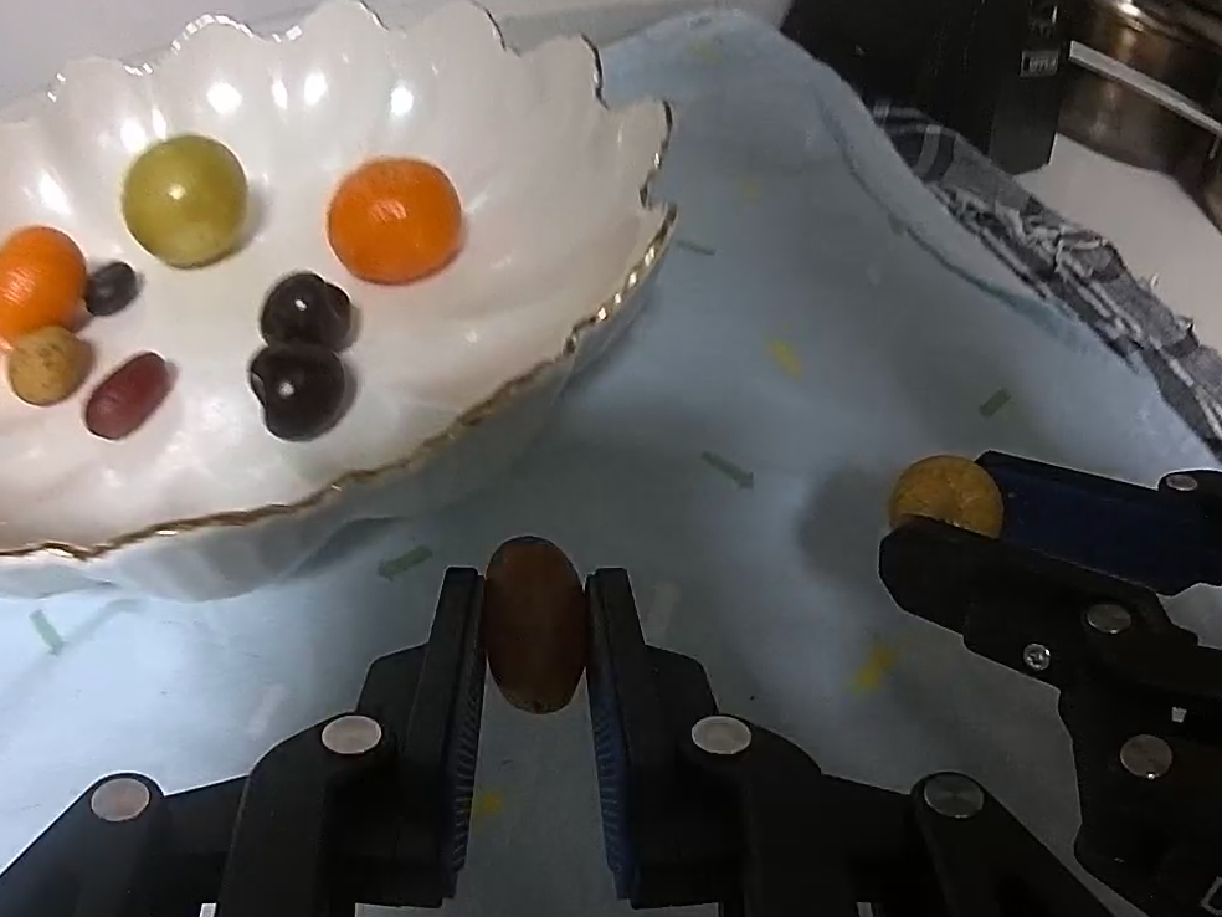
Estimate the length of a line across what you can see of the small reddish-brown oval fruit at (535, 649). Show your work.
Actual size ~ 2.9 cm
Edges: (535, 537), (535, 713)
Size in the image = 713 - 537 = 176 px
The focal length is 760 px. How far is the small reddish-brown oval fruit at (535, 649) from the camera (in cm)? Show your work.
Distance from the camera = focal length * actual size / size in the image = 760 * 2.9 / 176 = 12.5 cm
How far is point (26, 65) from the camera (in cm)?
27.6
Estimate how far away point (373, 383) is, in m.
0.224
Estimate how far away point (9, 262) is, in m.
0.215
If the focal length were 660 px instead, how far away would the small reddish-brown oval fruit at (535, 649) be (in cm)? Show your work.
Distance from the camera = focal length * actual size / size in the image = 660 * 2.9 / 176 = 10.9 cm
